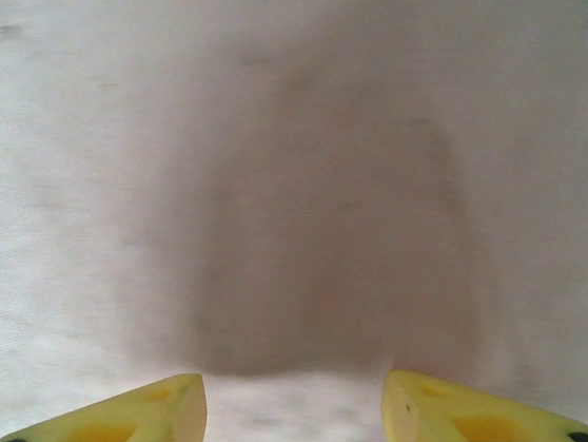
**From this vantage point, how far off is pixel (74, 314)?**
10.6 centimeters

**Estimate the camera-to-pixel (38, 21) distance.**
9.9 centimeters

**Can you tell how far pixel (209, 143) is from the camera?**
9.6 centimeters

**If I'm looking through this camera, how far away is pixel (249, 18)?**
9.2 centimeters

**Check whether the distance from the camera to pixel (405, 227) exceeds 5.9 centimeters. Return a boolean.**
true

